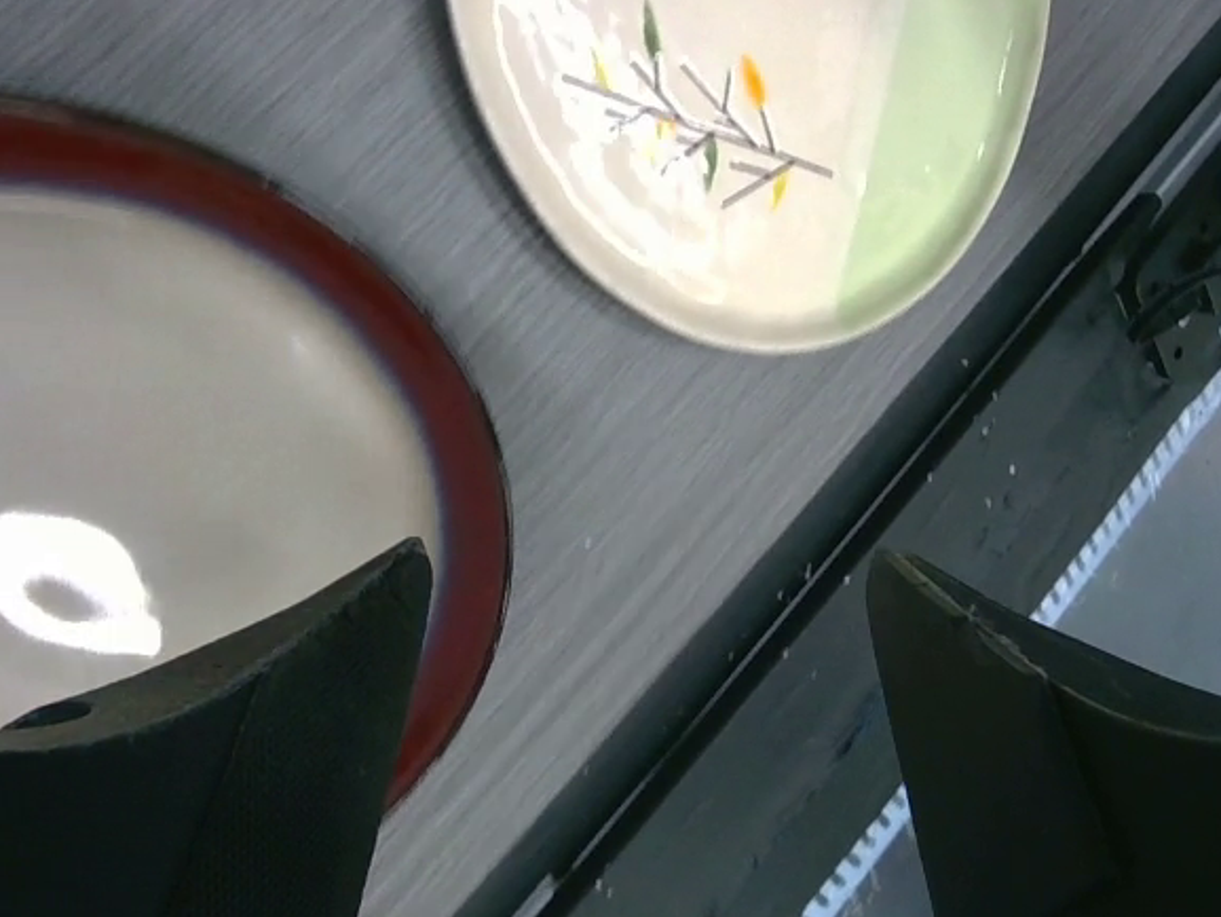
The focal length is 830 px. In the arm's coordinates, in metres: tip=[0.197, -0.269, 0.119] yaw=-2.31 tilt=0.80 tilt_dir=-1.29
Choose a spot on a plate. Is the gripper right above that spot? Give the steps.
Plate: pixel (759, 140)
Spot straight below the gripper: (506, 464)
Gap right in the image ≈ 0.086 m
Gap up in the image ≈ 0.089 m
Image right, in the arm's axes = (cos(yaw), sin(yaw)) = (cos(-2.31), sin(-2.31)) = (-0.674, -0.739)
Image up, in the arm's axes = (-sin(yaw), cos(yaw)) = (0.739, -0.674)
Move = gap right × image right + gap up × image up = 0.086 × (-0.674, -0.739) + 0.089 × (0.739, -0.674) = (0.008, -0.124) m
Target = tip + move = (0.197, -0.269) + (0.008, -0.124) = (0.205, -0.393) m
Length of the move = √(0.008² + (-0.124)²) = 0.124 m
Lined up (within 0.02 m)? 0.124 ≥ 0.02, so no
